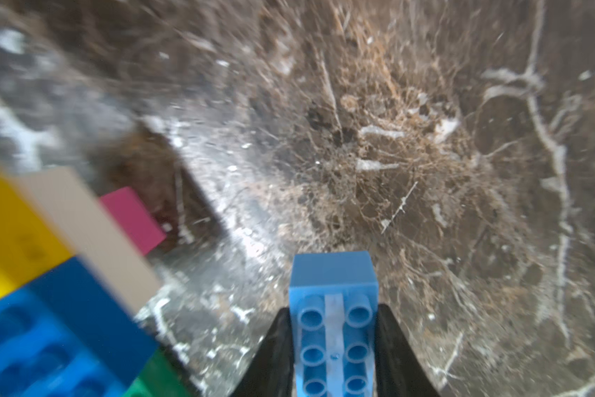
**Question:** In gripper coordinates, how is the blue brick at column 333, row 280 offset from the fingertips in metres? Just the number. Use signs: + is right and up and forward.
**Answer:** -0.001, 0.022, -0.001

